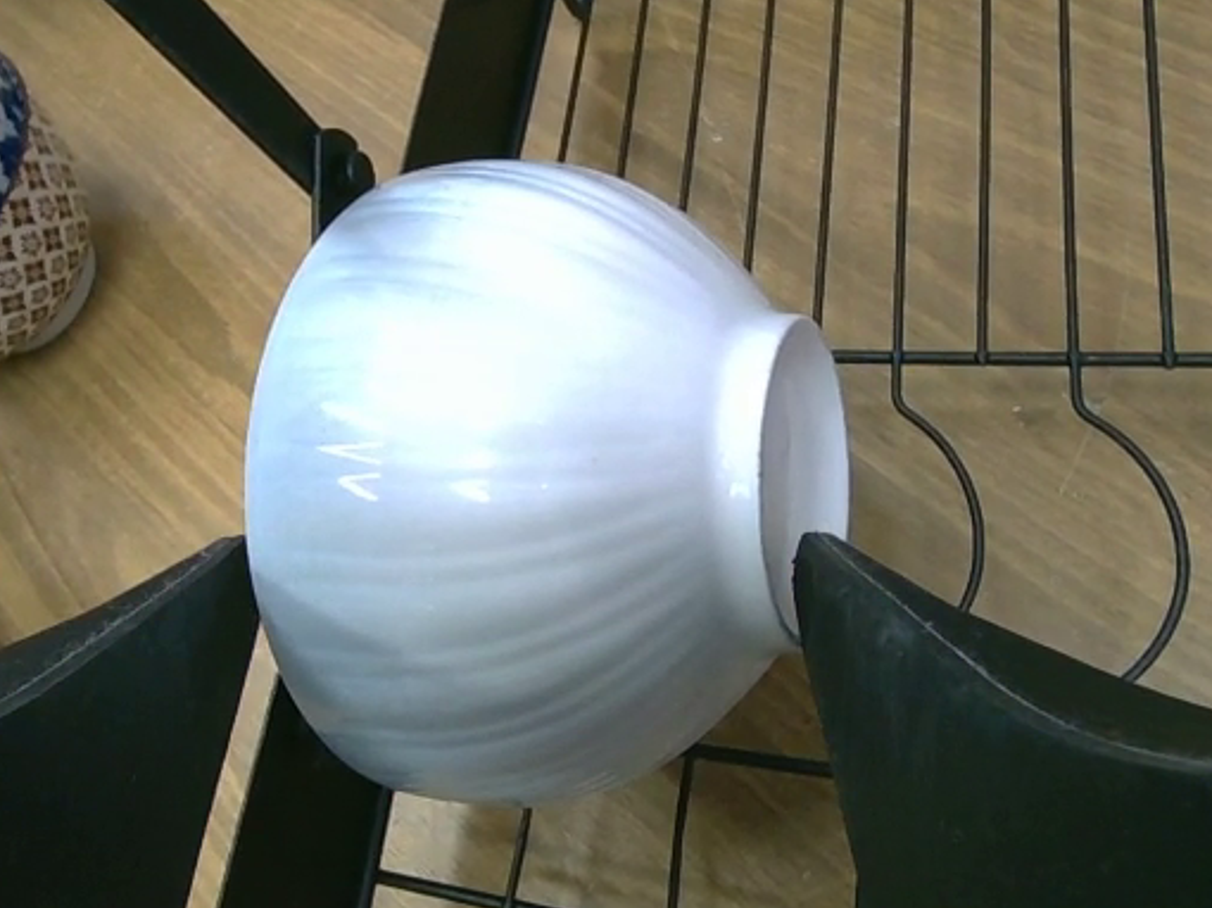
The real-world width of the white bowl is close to 10 centimeters.
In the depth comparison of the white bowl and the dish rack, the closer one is the white bowl.
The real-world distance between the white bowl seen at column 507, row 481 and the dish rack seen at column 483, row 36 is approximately 15 centimeters.
